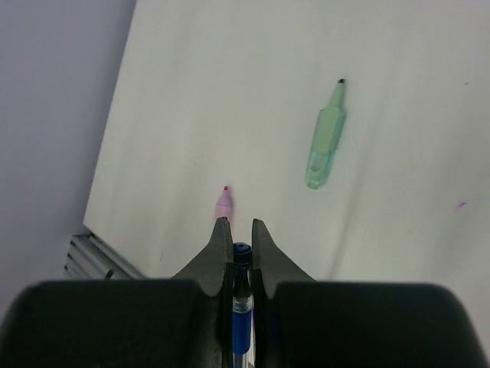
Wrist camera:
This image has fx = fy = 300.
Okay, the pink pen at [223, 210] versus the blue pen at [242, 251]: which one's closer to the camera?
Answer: Looks like the blue pen.
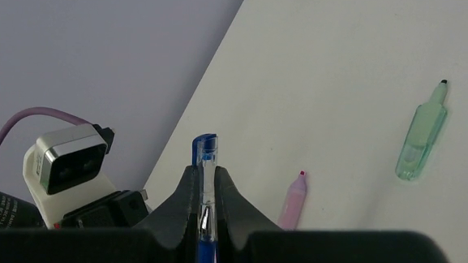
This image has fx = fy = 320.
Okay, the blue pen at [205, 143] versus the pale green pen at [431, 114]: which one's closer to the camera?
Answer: Looks like the blue pen.
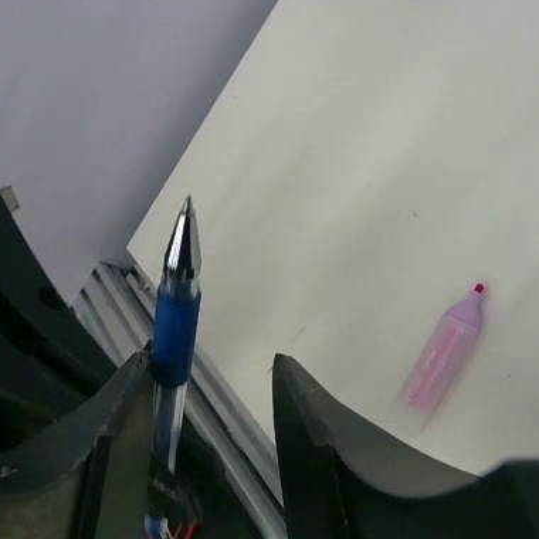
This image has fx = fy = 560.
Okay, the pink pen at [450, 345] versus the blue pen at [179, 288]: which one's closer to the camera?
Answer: Looks like the blue pen.
